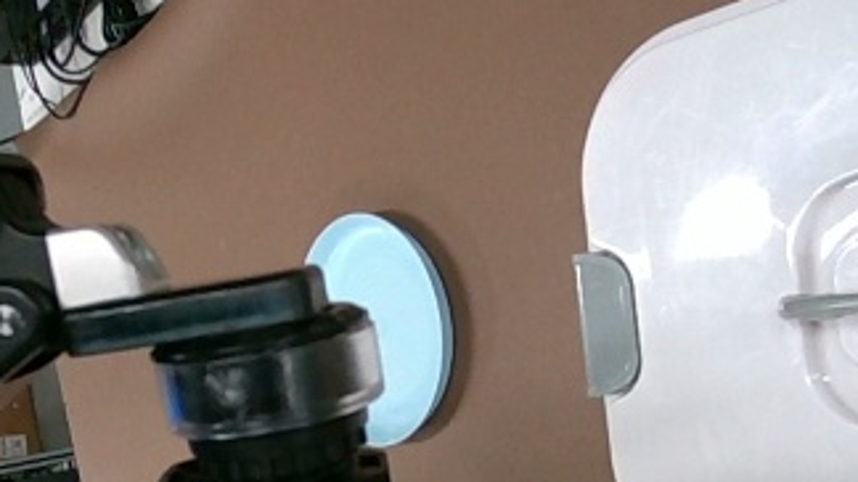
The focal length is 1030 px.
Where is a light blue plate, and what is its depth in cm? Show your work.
Position in the image: (372, 260)
Endpoints: (356, 215), (425, 420)
Apparent span = sqrt((425 - 356)^2 + (420 - 215)^2) = 216 px
Actual span: about 16.9 cm
Depth = focal length * actual span / apparent span = 1030 * 16.9 / 216 = 80.6 cm
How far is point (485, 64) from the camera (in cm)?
69.2
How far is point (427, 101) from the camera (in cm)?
74.1
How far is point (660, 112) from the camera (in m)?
0.421
